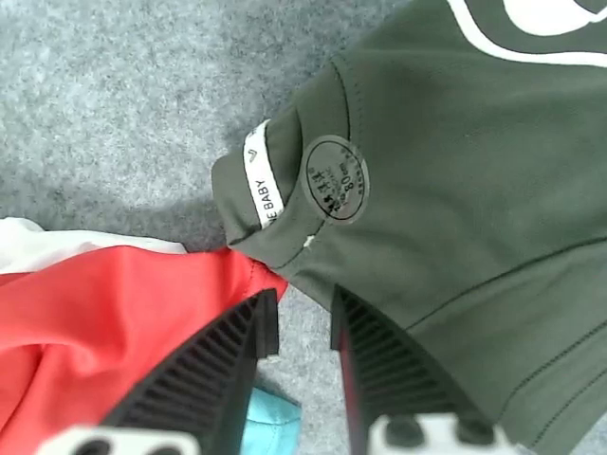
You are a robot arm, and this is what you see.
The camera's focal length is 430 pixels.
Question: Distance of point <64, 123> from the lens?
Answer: approx. 18.1 cm

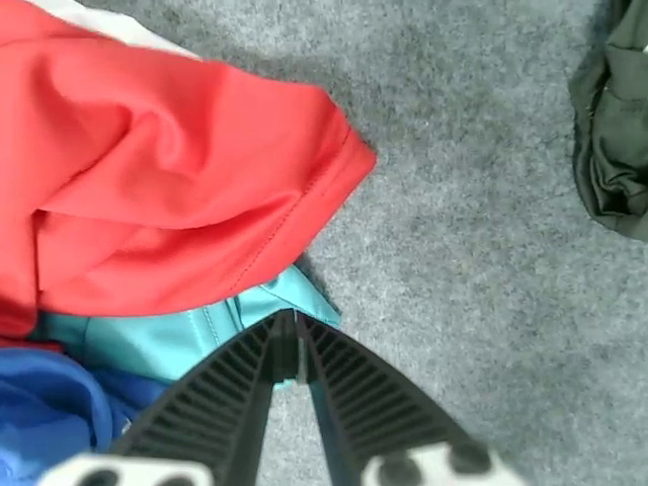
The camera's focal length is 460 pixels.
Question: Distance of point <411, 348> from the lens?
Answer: approx. 22.7 cm

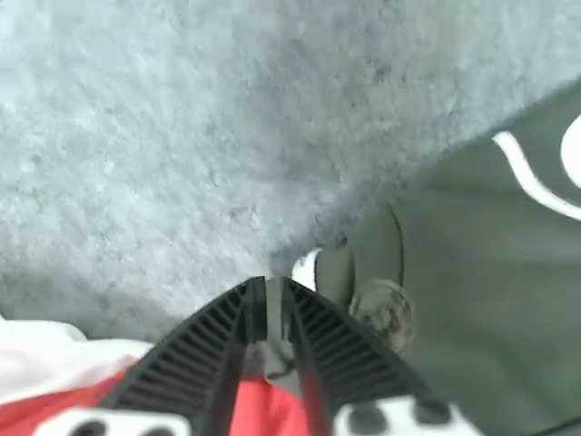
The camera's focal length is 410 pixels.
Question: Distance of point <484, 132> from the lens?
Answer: approx. 16.1 cm

